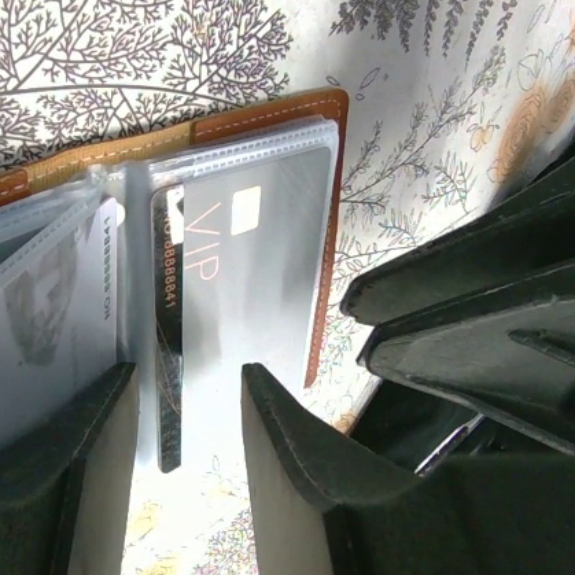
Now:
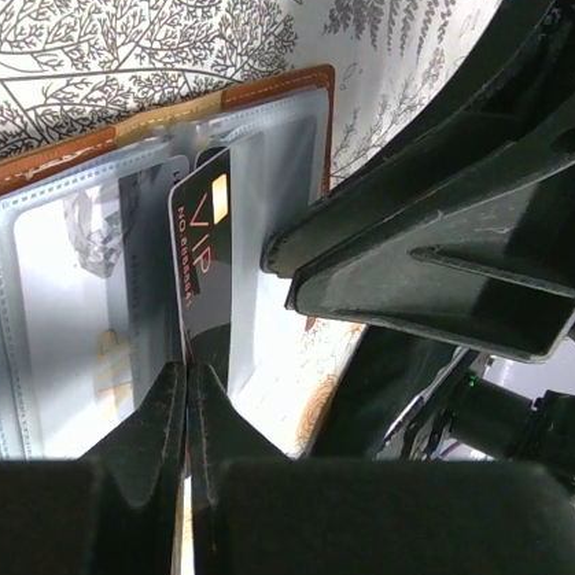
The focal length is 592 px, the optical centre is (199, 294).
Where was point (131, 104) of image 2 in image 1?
[41, 132]
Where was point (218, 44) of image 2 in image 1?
[172, 52]
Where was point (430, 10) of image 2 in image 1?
[486, 0]
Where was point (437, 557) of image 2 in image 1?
on the gripper
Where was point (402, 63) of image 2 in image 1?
[445, 66]
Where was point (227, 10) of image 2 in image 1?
[183, 8]
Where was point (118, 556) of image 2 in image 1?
on the gripper
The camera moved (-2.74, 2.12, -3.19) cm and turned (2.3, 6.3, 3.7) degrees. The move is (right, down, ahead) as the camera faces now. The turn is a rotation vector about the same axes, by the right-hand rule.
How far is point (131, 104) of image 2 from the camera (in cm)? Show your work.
Match in image 1: (41, 132)
Lens distortion: small
With the camera's turn undone = (41, 132) rotated by (-2.3, -6.3, -3.7) degrees = (-39, 165)
Disparity in x = -39 - 131 = -170 px
Pixels from centre = -39 - 199 = -238 px
Depth = (focal length * move right - pixels from centre * move ahead) / disparity = (592 * (-2.74) - (-238) * (-3.19)) / (-170) = (-1622.08 - 759.22) / (-170) = -2381.3 / (-170) = 14.0 cm
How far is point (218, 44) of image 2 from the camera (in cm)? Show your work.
Match in image 1: (172, 52)
Lens distortion: small
With the camera's turn undone = (172, 52) rotated by (-2.3, -6.3, -3.7) degrees = (92, 81)
Disparity in x = 92 - 218 = -126 px
Pixels from centre = 92 - 199 = -107 px
Depth = (focal length * move right - pixels from centre * move ahead) / disparity = (592 * (-2.74) - (-107) * (-3.19)) / (-126) = (-1622.08 - 341.33) / (-126) = -1963.41 / (-126) = 15.6 cm
